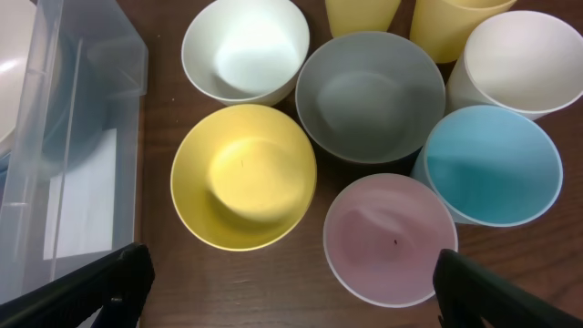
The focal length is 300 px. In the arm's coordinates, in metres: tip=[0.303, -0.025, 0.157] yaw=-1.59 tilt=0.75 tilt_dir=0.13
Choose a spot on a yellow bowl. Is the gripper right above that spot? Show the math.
Yellow bowl: at (243, 174)
Going straight down, the gripper lands at: (315, 262)
Gap right in the picture ≈ -0.066 m
Gap up in the picture ≈ 0.078 m
Picture right, in the arm's axes = (cos(yaw), sin(yaw)) = (cos(-1.59), sin(-1.59)) = (-0.019, -1.000)
Picture up, in the arm's axes = (-sin(yaw), cos(yaw)) = (1.000, -0.019)
Move = gap right · picture right + gap up · picture up = -0.066 · (-0.019, -1.000) + 0.078 · (1.000, -0.019) = (0.079, 0.065) m
New position = tip + move = (0.303, -0.025) + (0.079, 0.065) = (0.382, 0.040) m
Distance to move = √(0.079² + 0.065²) = 0.102 m
Lined up (within 0.02 m)? 0.102 ≥ 0.02, so no
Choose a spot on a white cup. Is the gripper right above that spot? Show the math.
White cup: at (246, 44)
Going straight down, the gripper lands at: (315, 262)
Gap right in the picture ≈ -0.068 m
Gap up in the picture ≈ 0.221 m
Picture right, in the arm's axes = (cos(yaw), sin(yaw)) = (cos(-1.59), sin(-1.59)) = (-0.019, -1.000)
Picture up, in the arm's axes = (-sin(yaw), cos(yaw)) = (1.000, -0.019)
Move = gap right · picture right + gap up · picture up = -0.068 · (-0.019, -1.000) + 0.221 · (1.000, -0.019) = (0.222, 0.064) m
New position = tip + move = (0.303, -0.025) + (0.222, 0.064) = (0.525, 0.039) m
Distance to move = √(0.222² + 0.064²) = 0.231 m
Lined up (within 0.02 m)? 0.231 ≥ 0.02, so no
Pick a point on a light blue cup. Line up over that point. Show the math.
Light blue cup: at (488, 165)
Going straight down, the gripper lands at: (315, 262)
Gap right in the picture ≈ 0.139 m
Gap up in the picture ≈ 0.073 m
Picture right, in the arm's axes = (cos(yaw), sin(yaw)) = (cos(-1.59), sin(-1.59)) = (-0.019, -1.000)
Picture up, in the arm's axes = (-sin(yaw), cos(yaw)) = (1.000, -0.019)
Move = gap right · picture right + gap up · picture up = 0.139 · (-0.019, -1.000) + 0.073 · (1.000, -0.019) = (0.070, -0.140) m
New position = tip + move = (0.303, -0.025) + (0.070, -0.140) = (0.373, -0.165) m
Distance to move = √(0.070² + (-0.140)²) = 0.157 m
Lined up to begin with (within 0.02 m)? 0.157 ≥ 0.02, so no
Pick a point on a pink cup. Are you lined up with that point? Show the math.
Pink cup: at (389, 228)
Going straight down, the gripper lands at: (315, 262)
Gap right in the picture ≈ 0.062 m
Gap up in the picture ≈ 0.027 m
Picture right, in the arm's axes = (cos(yaw), sin(yaw)) = (cos(-1.59), sin(-1.59)) = (-0.019, -1.000)
Picture up, in the arm's axes = (-sin(yaw), cos(yaw)) = (1.000, -0.019)
Move = gap right · picture right + gap up · picture up = 0.062 · (-0.019, -1.000) + 0.027 · (1.000, -0.019) = (0.026, -0.063) m
New position = tip + move = (0.303, -0.025) + (0.026, -0.063) = (0.329, -0.088) m
Distance to move = √(0.026² + (-0.063)²) = 0.068 m
Lined up (within 0.02 m)? 0.068 ≥ 0.02, so no
